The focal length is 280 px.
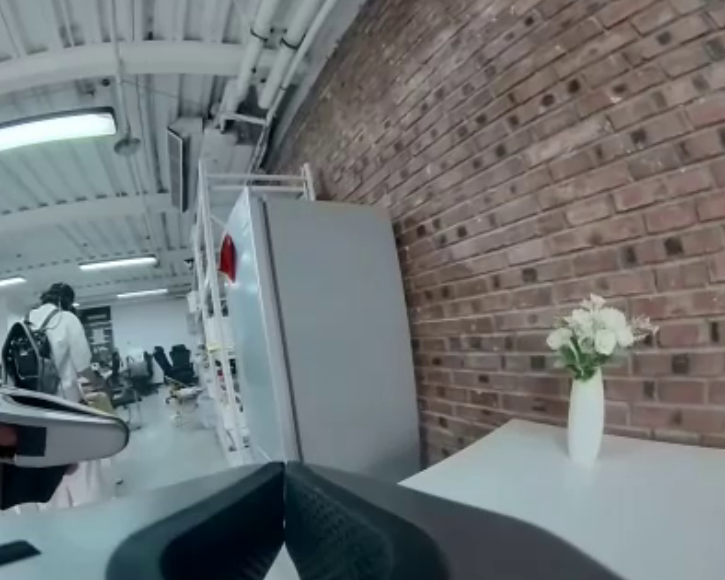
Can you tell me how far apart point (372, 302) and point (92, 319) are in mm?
4411

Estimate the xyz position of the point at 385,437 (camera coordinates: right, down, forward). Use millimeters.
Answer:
(99, 507, 912)

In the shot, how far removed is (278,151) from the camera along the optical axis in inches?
82.42

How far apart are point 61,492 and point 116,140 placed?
7.547ft

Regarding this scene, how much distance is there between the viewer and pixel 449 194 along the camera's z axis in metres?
0.947

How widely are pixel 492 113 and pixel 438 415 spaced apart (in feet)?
3.337

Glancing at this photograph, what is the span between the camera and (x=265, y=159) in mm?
2268

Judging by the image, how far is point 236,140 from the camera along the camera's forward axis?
1896mm

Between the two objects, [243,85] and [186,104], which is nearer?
[243,85]

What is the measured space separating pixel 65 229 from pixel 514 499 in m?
4.628

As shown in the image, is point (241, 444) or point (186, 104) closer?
point (241, 444)

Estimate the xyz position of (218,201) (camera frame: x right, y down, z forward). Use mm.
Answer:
(-738, -494, 1340)

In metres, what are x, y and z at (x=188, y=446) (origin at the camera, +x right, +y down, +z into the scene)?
(-1.787, 1.655, 2.278)

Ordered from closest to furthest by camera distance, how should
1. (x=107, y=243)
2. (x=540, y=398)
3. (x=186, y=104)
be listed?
1. (x=540, y=398)
2. (x=186, y=104)
3. (x=107, y=243)

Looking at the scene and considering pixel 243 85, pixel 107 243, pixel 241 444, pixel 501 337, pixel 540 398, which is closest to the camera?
pixel 540 398

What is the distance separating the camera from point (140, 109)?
1.546m

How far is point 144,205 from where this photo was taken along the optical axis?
2.572 meters

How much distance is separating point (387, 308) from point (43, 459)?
0.960 metres

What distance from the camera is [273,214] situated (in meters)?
0.788

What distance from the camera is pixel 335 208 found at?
3.060 feet

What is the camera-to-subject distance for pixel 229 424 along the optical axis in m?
1.245

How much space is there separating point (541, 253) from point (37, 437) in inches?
37.10

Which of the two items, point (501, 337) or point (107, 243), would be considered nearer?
point (501, 337)
